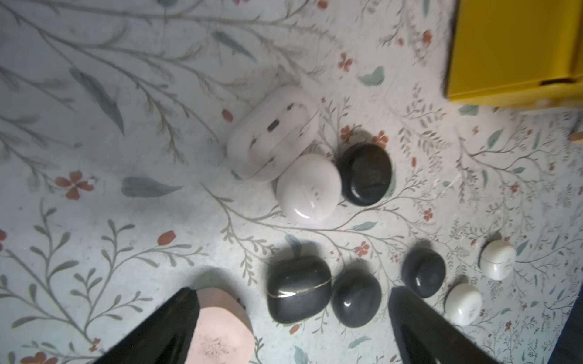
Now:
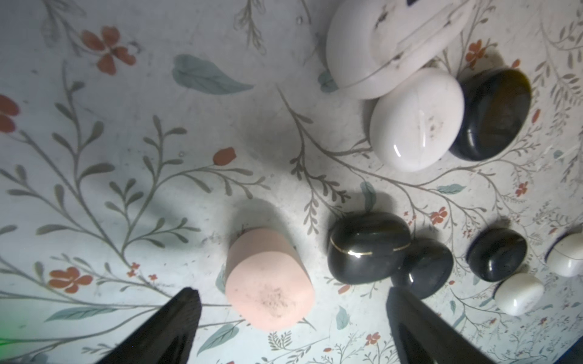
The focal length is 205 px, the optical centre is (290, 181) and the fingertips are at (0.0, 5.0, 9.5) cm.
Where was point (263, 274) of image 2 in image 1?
[201, 328]
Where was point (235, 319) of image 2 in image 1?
out of view
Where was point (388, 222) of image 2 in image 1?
[310, 265]
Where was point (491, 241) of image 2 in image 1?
[414, 262]
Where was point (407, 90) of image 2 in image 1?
[291, 173]
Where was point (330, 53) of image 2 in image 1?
[230, 161]
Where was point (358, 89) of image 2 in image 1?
[253, 180]
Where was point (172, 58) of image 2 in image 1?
[120, 180]
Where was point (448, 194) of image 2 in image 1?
[364, 230]
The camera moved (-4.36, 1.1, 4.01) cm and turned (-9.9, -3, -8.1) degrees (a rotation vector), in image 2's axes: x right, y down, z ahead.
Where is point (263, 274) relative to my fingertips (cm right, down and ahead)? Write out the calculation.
In image 1: (201, 328)
Lens distortion: small
With the camera's turn undone = (201, 328) rotated by (9.9, 3, 8.1) degrees = (206, 266)
Parallax in x = 206 - 263 = -57 px
Pixels from centre = 206 - 290 = -84 px
Depth = (focal length * move right - pixels from centre * move ahead) / parallax = (205 * (-4.36) - (-84) * 4.01) / (-57) = (-893.8 - (-336.84)) / (-57) = -556.96 / (-57) = 9.8 cm
Right of the camera ~ -1.3 cm
Down from the camera ~ 4.1 cm
Offset = (right, down, depth) - fingertips = (-1.3, 4.1, 9.8) - (0.0, 5.0, 9.5) = (-1.3, -0.9, 0.3) cm
If I closed now, would that point be between the fingertips? maybe
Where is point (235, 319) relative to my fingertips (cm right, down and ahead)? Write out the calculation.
In image 1: out of view, so can't triangulate
Estimated depth ~ 14.0 cm
Right of the camera ~ -3.8 cm
Down from the camera ~ 8.8 cm
Offset = (right, down, depth) - fingertips = (-3.8, 8.8, 14.0) - (0.0, 5.0, 9.5) = (-3.8, 3.8, 4.5) cm
If I closed now, would that point be between the fingertips? no
